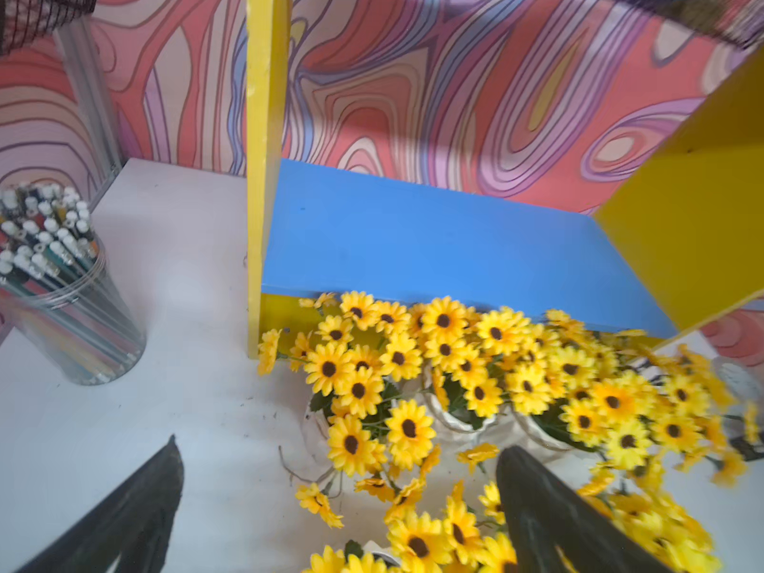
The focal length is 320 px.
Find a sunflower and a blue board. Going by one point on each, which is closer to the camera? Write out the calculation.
Sunflower: pixel (327, 366), depth ≈ 24.1 cm
Blue board: pixel (404, 241), depth ≈ 36.8 cm
Depths: 24.1 < 36.8
Closer: sunflower
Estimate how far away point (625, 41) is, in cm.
50.6
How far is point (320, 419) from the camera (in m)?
0.297
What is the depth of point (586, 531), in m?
0.064
